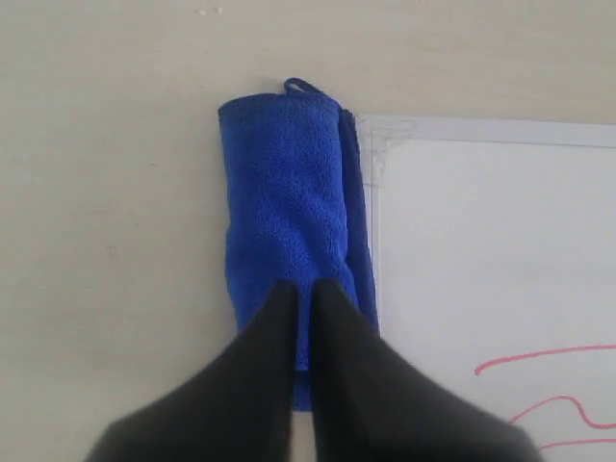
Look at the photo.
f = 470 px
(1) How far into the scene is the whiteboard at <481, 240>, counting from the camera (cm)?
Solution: Close to 28.2 centimeters.
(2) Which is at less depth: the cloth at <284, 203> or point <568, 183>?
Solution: It looks like the cloth at <284, 203> is nearer.
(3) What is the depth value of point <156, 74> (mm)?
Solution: 283 millimeters, roughly.
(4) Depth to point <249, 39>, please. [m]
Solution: 0.293 meters.
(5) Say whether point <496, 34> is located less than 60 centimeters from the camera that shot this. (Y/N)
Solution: Y
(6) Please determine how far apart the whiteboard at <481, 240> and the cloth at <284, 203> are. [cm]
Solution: Approximately 12.6 centimeters.
